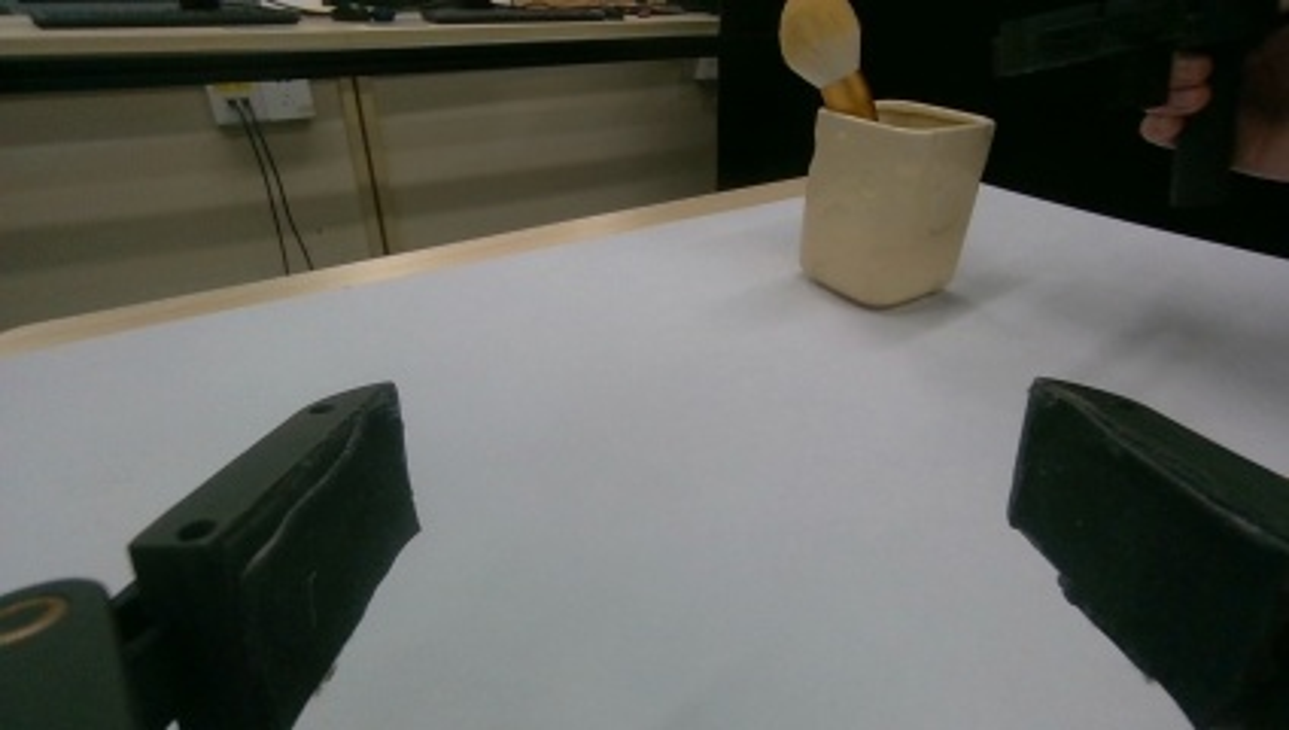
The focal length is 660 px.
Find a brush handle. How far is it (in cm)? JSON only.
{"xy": [846, 98], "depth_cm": 38.4}
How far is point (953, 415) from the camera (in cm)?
31.4
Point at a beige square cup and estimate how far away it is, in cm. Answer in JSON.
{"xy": [898, 165], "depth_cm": 36.1}
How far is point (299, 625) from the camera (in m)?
0.067
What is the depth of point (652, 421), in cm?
30.6
